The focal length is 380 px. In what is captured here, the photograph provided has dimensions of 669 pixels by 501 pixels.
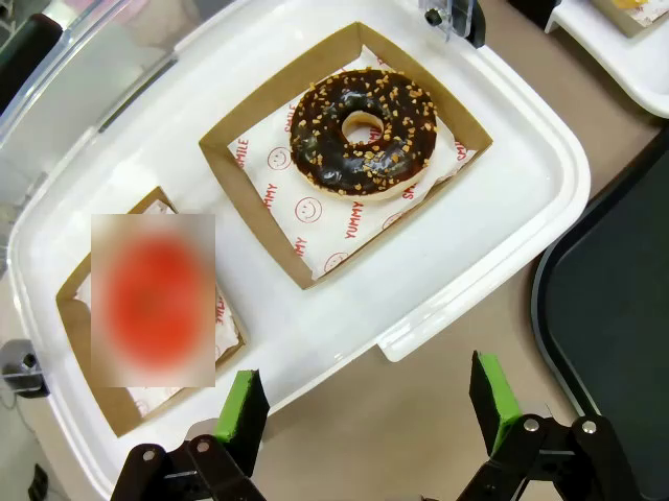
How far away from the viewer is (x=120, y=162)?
0.975 feet

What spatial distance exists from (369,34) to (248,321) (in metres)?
0.21

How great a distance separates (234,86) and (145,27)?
0.306ft

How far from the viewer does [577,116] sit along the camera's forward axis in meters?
0.22

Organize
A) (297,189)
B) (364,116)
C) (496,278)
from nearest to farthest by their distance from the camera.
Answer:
(496,278), (364,116), (297,189)

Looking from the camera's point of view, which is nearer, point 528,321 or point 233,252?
point 528,321

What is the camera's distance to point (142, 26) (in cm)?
23.6

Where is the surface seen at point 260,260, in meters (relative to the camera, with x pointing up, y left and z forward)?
(-0.003, 0.050, 0.255)

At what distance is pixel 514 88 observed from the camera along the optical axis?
0.21 metres

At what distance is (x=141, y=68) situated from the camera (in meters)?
0.27

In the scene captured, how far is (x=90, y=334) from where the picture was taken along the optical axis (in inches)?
10.44

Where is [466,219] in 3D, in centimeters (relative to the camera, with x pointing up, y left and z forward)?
(2.3, -8.2, 22.6)

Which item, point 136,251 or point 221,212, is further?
point 221,212

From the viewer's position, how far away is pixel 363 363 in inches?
9.17

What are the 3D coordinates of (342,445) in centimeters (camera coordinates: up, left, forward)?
(-12.4, -0.5, 22.8)

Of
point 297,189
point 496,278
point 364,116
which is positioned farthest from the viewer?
point 297,189

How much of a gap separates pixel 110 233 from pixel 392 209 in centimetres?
20.6

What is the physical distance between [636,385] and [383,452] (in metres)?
0.18

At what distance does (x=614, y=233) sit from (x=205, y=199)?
0.29 meters

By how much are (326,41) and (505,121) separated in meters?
0.13

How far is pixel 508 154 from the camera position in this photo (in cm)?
22.3

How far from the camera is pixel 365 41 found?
237 millimetres
